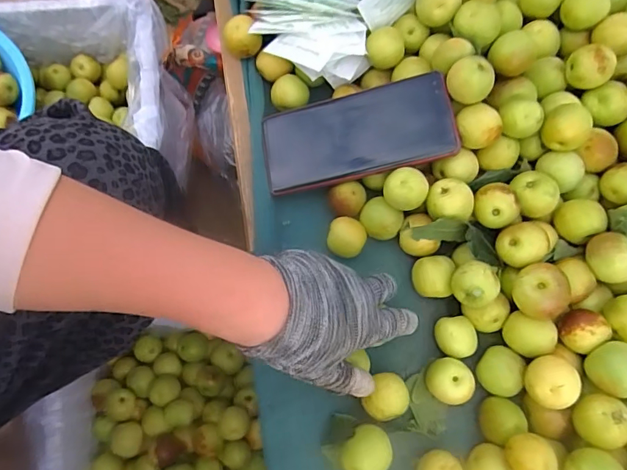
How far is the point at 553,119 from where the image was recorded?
0.39 m

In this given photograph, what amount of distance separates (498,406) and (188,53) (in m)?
0.55

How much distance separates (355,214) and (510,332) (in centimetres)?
15.7

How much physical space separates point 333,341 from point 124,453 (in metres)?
0.38

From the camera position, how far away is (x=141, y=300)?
275mm

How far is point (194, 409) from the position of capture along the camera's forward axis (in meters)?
0.57

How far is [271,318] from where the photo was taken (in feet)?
0.93

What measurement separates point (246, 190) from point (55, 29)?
0.44 meters

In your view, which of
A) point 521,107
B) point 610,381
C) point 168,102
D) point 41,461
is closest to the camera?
point 610,381

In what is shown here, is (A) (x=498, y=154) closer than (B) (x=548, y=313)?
No

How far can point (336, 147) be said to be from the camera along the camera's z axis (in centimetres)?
42.1

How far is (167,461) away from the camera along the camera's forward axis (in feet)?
1.71

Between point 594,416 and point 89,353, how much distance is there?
1.282 ft

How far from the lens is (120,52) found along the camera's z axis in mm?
685

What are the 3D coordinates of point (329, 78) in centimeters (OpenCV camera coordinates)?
(1.4, -14.4, 43.4)

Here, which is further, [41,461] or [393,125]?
[41,461]

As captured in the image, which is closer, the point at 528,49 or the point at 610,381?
the point at 610,381

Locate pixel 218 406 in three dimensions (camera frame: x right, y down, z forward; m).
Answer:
(-0.115, 0.207, 0.572)

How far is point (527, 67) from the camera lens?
42.8cm

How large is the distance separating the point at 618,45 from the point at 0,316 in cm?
53.3

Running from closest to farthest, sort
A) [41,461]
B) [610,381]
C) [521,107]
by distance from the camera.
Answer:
[610,381] < [521,107] < [41,461]

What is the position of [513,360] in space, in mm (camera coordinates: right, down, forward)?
(156, 98, 382)

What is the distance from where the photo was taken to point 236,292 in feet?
0.92
